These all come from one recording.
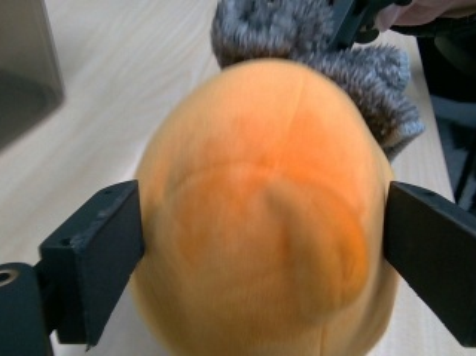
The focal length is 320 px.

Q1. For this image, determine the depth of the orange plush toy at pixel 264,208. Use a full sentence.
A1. The depth of the orange plush toy at pixel 264,208 is 8.5 cm.

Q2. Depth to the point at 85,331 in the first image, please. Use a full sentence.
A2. The range from the camera to the point at 85,331 in the first image is 6.5 cm.

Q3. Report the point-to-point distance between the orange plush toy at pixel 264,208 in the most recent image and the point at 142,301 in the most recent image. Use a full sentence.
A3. The estimated distance from the point at 142,301 in the most recent image to the orange plush toy at pixel 264,208 in the most recent image is 5.3 cm.

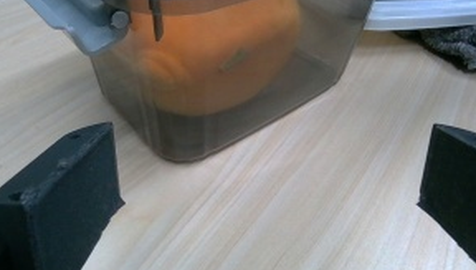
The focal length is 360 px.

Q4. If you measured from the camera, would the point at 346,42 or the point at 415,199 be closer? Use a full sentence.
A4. Of the point at 346,42 and the point at 415,199, the lower depth value goes to the point at 415,199.

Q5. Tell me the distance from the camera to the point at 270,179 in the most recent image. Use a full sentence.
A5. Relative to the camera, the point at 270,179 in the most recent image sits at a depth of 24.6 cm.

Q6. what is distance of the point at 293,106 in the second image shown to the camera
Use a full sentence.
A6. The point at 293,106 in the second image shown sits 29.4 cm from the camera.

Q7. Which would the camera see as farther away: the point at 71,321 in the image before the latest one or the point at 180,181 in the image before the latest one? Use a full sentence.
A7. Ranking the point at 71,321 in the image before the latest one and the point at 180,181 in the image before the latest one by depth, the farther comes out as the point at 180,181 in the image before the latest one.

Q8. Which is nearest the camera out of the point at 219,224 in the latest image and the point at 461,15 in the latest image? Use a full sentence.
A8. Looking at the point at 219,224 in the latest image and the point at 461,15 in the latest image, the camera sits closer to the point at 219,224 in the latest image.

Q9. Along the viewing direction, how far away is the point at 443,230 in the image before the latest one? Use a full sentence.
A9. The range from the camera to the point at 443,230 in the image before the latest one is 7.6 cm.

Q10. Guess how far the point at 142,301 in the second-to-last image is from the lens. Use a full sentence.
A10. Along the camera's viewing axis, the point at 142,301 in the second-to-last image is 10.4 cm out.

